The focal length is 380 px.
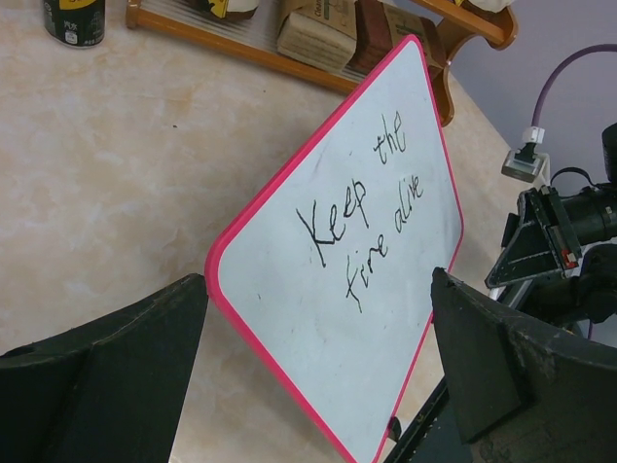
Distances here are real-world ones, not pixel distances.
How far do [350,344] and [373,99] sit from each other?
210mm

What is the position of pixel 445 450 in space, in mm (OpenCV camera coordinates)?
(151, 242, 412)

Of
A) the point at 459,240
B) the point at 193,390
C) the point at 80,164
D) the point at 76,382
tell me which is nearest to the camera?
the point at 76,382

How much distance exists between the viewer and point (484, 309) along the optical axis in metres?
0.101

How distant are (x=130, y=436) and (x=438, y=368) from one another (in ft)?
1.421

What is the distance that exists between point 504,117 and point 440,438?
2.116 ft

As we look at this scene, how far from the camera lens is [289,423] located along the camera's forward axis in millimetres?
359

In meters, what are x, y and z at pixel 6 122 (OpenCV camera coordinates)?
(-0.282, -0.102, 0.355)

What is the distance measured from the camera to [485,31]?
1.706ft

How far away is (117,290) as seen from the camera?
34.0cm

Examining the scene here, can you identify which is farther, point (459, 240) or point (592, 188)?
point (459, 240)

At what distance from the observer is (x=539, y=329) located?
0.281ft

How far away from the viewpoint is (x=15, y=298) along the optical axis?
0.306 metres

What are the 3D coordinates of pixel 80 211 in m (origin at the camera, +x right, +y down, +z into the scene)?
(-0.212, -0.018, 0.353)

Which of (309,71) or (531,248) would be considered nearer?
(531,248)

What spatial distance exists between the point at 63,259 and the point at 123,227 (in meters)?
0.056

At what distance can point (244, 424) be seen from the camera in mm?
342

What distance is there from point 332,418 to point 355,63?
0.496 metres

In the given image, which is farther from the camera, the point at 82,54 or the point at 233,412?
the point at 82,54

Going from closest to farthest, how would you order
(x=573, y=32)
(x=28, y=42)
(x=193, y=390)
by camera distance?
(x=193, y=390) → (x=28, y=42) → (x=573, y=32)

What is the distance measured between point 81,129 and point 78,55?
0.096 metres

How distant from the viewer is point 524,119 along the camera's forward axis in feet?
2.478

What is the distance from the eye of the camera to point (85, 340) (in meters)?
0.079
